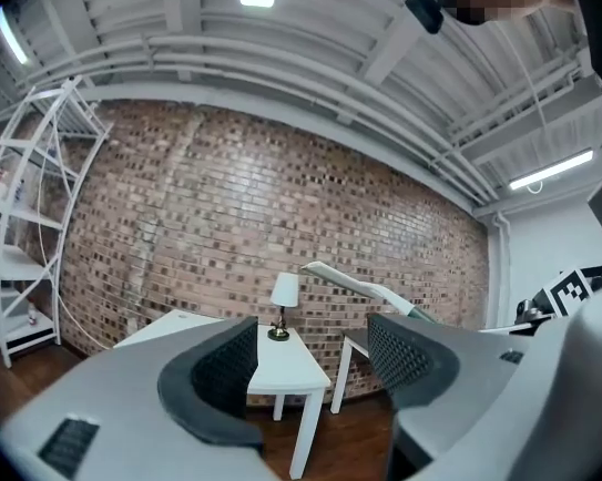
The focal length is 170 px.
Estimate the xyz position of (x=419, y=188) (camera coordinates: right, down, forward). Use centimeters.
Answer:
(147.2, -63.9, 174.2)

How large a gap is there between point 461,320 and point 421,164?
7.770 feet

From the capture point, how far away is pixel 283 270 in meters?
1.166

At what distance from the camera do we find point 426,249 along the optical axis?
161.5 cm

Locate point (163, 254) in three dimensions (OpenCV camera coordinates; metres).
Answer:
(-0.920, 0.100, 0.968)

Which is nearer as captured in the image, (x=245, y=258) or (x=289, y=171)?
(x=245, y=258)

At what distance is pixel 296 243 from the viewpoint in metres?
1.221

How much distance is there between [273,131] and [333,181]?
2.279 feet

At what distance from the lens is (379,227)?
145.7 centimetres

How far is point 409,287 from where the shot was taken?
4.812 feet

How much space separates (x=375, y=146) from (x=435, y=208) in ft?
3.766

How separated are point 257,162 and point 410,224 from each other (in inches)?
64.33

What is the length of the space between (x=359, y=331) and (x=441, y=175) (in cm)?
240.1

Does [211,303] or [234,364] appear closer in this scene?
[234,364]

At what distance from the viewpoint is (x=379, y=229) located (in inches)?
57.15

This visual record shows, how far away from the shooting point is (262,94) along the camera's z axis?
1327mm

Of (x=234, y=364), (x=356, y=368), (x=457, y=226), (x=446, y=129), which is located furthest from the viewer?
(x=457, y=226)

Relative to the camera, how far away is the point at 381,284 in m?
1.375

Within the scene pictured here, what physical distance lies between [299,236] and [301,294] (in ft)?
1.372

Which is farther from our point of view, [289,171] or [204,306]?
[289,171]

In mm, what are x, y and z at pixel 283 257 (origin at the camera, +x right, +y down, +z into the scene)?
(-126, 121, 1181)

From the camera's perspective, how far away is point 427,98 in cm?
115.1

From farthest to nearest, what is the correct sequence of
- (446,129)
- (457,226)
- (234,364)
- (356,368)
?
(457,226) > (446,129) > (356,368) > (234,364)
